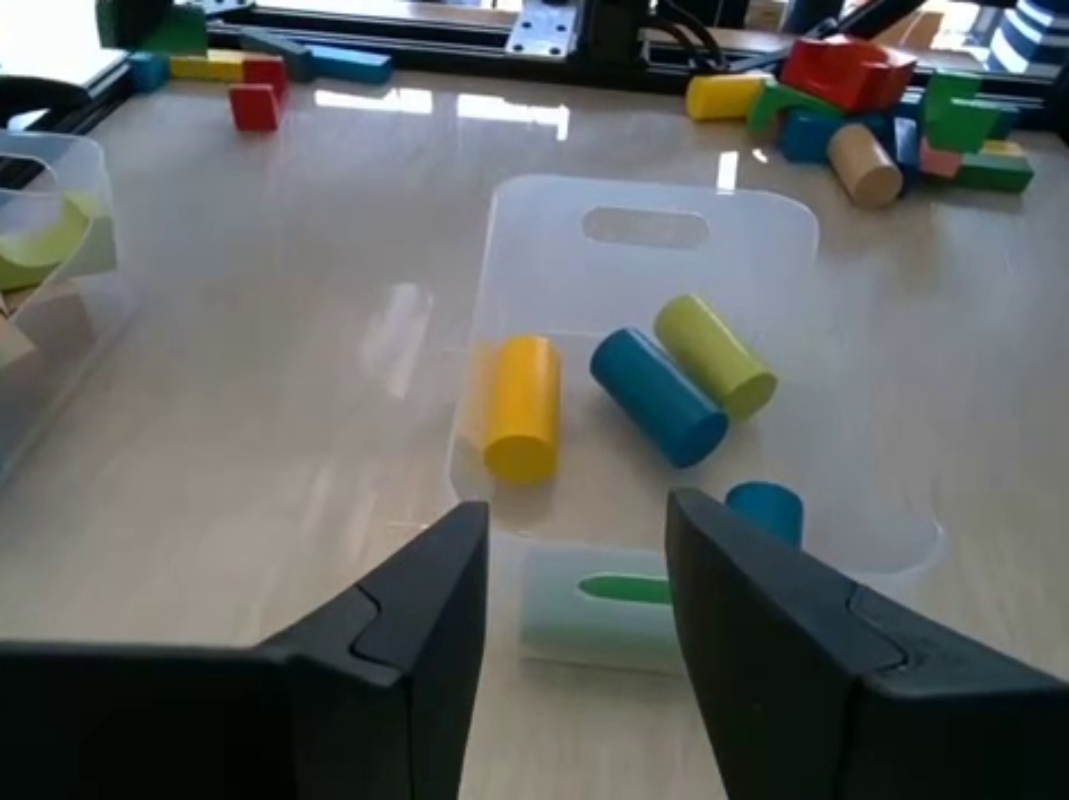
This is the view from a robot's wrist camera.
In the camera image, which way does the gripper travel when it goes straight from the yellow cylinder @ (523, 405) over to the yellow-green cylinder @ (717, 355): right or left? right
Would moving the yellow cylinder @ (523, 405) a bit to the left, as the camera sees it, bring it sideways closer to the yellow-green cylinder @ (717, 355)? no
